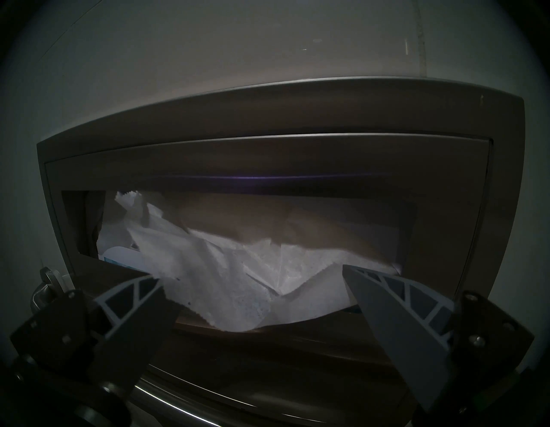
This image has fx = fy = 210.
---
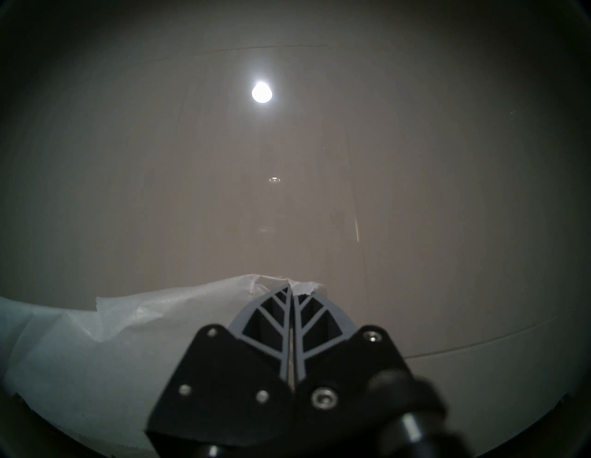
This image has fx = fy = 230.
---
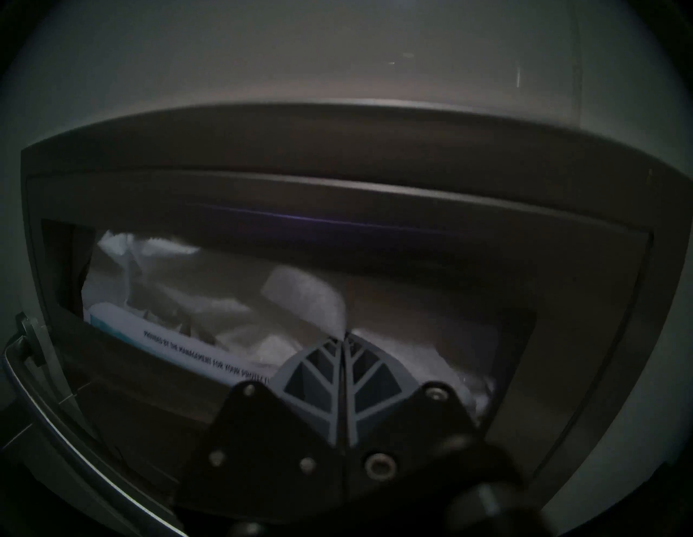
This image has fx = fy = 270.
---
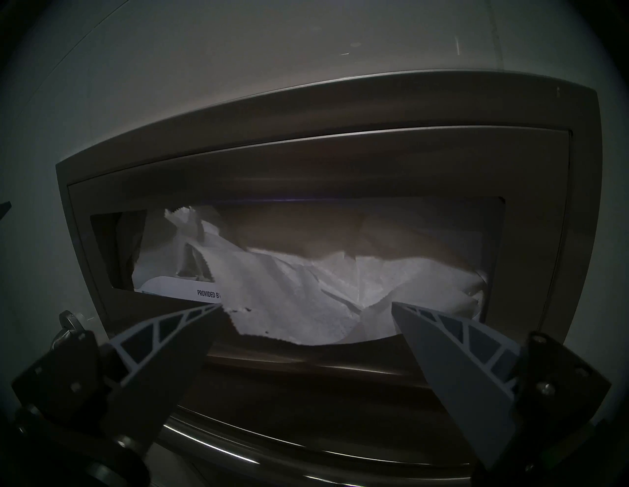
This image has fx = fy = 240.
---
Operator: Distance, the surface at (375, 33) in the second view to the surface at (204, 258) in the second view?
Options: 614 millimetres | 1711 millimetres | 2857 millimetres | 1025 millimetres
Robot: 614 millimetres
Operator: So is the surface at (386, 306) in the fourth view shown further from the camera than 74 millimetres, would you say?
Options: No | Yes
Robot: Yes
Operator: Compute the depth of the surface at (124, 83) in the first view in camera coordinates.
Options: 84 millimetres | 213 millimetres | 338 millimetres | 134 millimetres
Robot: 134 millimetres
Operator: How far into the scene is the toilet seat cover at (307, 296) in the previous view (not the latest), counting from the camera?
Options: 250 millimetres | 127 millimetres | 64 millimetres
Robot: 127 millimetres
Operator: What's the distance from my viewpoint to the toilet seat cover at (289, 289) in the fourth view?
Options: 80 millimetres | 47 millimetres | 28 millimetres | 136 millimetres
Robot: 136 millimetres
